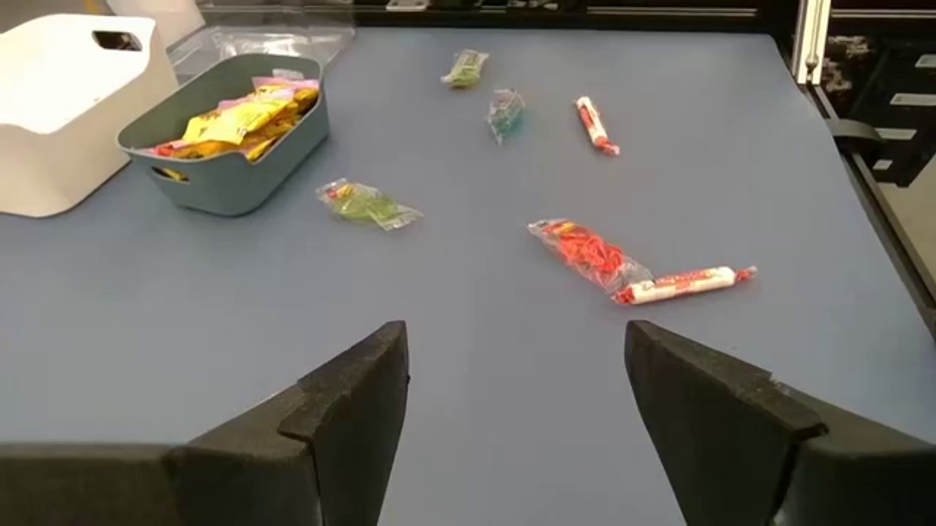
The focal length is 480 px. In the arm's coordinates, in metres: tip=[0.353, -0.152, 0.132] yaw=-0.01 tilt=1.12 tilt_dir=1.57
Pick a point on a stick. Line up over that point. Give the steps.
Stick: pixel (680, 282)
Spot straight below the gripper: below the image
Error right in the image: about 0.111 m
Error up in the image: about 0.124 m
Image right, in the arm's axes = (cos(yaw), sin(yaw)) = (cos(-0.01), sin(-0.01)) = (1.000, -0.010)
Image up, in the arm's axes = (-sin(yaw), cos(yaw)) = (0.010, 1.000)
Move = error right * image right + error up * image up = 0.111 * (1.000, -0.010) + 0.124 * (0.010, 1.000) = (0.112, 0.123) m
Goal = tip + move = (0.353, -0.152) + (0.112, 0.123) = (0.465, -0.029) m
Distance to move = sqrt(0.112^2 + 0.123^2) = 0.166 m
Already lined up (within 0.02 m)? 0.166 >= 0.02, so no
